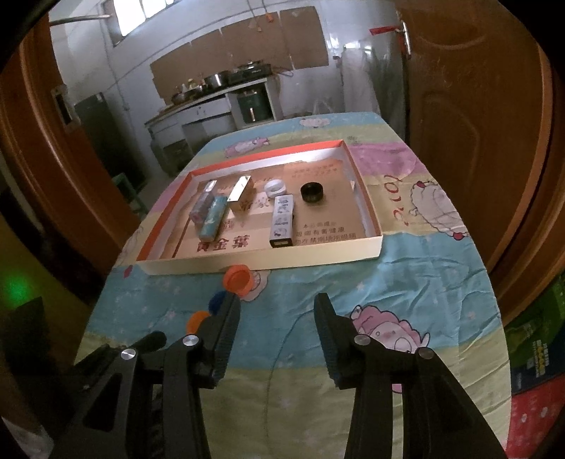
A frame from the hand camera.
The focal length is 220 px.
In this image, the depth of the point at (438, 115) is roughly 54 centimeters.
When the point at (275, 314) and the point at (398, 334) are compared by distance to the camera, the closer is the point at (398, 334).
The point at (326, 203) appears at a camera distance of 28 centimeters.
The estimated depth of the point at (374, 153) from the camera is 35 centimeters.
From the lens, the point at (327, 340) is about 8 centimeters away.
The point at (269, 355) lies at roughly 17 centimeters from the camera.
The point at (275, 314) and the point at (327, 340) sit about 11 centimeters from each other.
